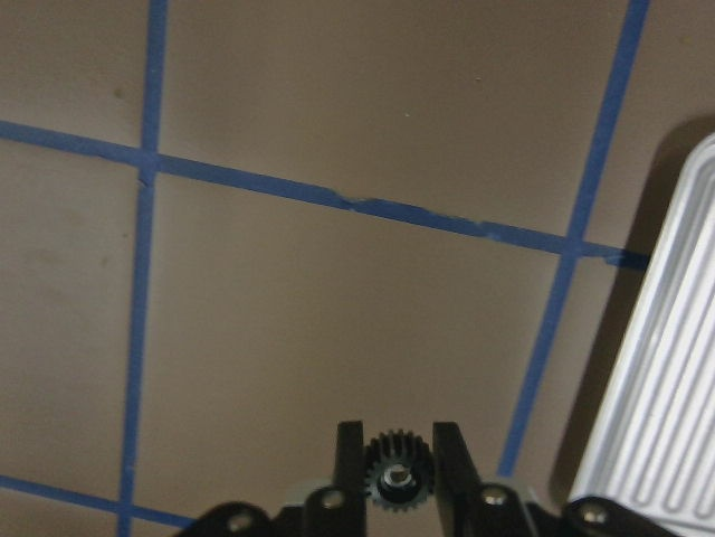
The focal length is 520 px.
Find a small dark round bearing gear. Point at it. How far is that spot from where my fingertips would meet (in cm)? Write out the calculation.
Where the fingertips would meet: at (397, 455), depth ≈ 16.0 cm
Small dark round bearing gear: at (398, 459), depth ≈ 15.1 cm
Forward = object depth − fingertip depth = 15.1 − 16.0 = -0.9 cm
Right of the fingertips ≈ -0.1 cm
Down from the fingertips ≈ -0.2 cm
Total distance = √(forward² + right² + down²) = √((-0.9)² + (-0.1)² + (-0.2)²) = 0.9 cm
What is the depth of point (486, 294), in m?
0.299
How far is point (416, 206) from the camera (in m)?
0.289
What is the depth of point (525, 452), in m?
0.325
